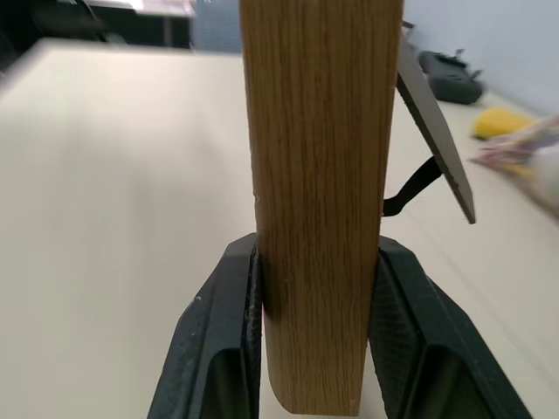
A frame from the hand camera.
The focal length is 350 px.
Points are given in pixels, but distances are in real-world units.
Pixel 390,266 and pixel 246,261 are 3 cm apart.
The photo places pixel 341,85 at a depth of 7 cm.
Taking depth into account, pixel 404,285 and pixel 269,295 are 3 cm apart.
